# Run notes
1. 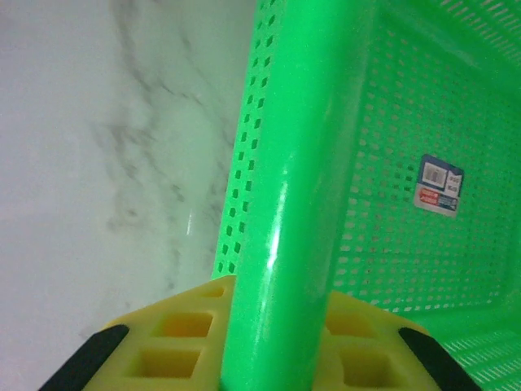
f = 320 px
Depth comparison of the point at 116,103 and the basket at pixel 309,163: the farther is the point at 116,103.
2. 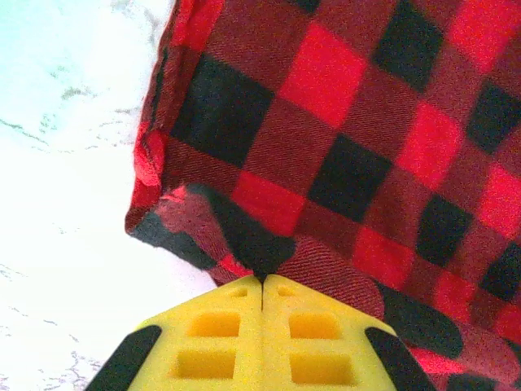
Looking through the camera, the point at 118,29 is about 5.4 inches away.
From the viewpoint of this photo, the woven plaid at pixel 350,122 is 6.8 inches away.
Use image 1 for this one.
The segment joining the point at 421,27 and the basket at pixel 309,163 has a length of 7.1 inches.
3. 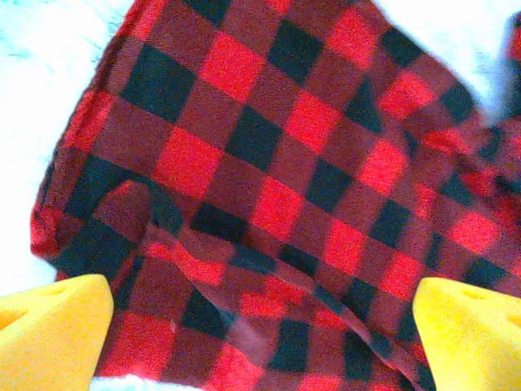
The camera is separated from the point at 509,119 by 15.1 inches.
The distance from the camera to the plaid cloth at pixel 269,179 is 9.8 inches.
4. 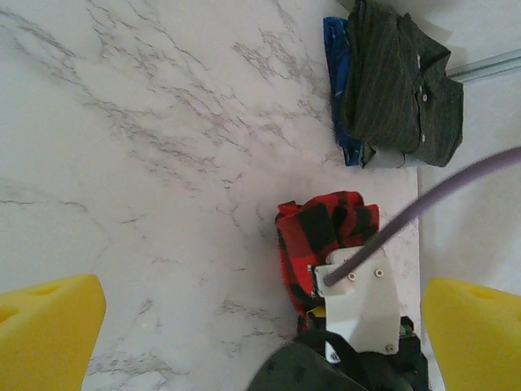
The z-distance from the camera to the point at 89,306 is 3.4 inches.
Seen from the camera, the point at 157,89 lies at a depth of 10.9 inches.
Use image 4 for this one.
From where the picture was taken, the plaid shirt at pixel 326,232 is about 11.1 inches away.
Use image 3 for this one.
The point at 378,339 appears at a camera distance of 11.2 inches.
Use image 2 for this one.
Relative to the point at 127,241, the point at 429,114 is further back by 1.3 inches.
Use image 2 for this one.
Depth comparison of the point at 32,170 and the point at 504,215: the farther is the point at 504,215.
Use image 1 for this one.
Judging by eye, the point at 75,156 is 5.0 inches from the camera.
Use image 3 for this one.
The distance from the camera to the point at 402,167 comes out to 11.5 inches.
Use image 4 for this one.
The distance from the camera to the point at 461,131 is 22.4 inches.
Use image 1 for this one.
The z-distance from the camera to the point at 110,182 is 5.3 inches.
